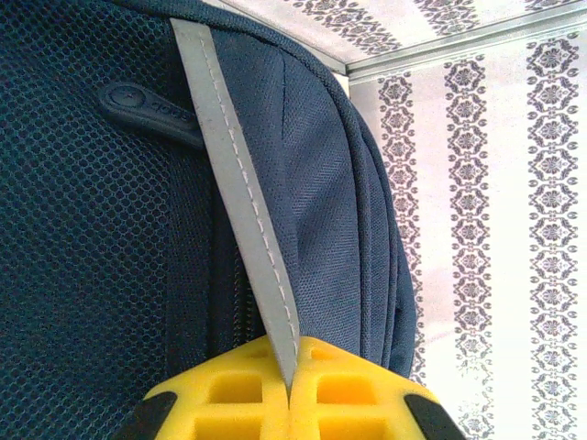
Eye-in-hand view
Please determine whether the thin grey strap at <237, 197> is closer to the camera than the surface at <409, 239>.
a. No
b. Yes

b

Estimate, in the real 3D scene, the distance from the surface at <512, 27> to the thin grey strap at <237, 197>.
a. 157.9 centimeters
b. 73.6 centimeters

b

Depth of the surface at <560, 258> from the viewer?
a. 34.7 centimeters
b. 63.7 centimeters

b

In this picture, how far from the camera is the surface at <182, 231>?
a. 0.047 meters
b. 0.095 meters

b

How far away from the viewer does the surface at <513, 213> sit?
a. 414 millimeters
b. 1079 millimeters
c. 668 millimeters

c

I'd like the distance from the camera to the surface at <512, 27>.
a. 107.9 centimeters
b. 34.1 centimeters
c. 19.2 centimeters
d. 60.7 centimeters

d

